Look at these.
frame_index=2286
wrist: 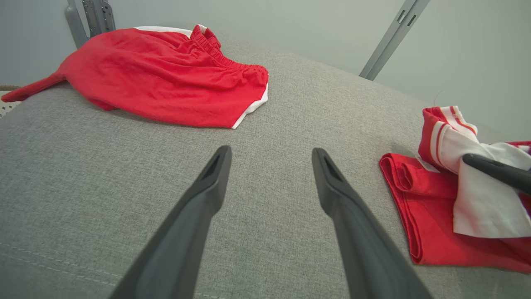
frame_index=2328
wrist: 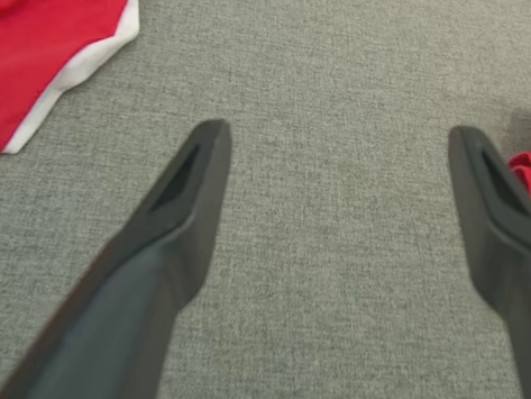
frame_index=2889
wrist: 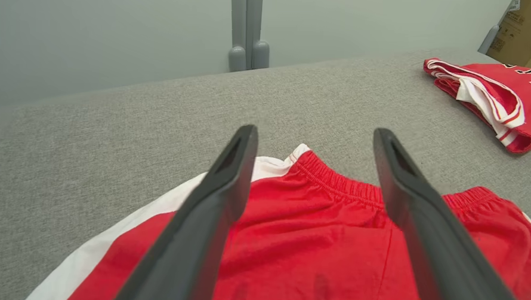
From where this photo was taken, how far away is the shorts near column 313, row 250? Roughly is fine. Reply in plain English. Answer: Close to 20 cm.
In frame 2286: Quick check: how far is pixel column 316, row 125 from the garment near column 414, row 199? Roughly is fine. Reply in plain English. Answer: approx 14 cm
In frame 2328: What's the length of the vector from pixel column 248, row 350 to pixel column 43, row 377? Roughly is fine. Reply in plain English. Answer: Around 11 cm, point to point.
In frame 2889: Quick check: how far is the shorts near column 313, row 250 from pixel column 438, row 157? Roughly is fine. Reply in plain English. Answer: Best guess: 16 cm.
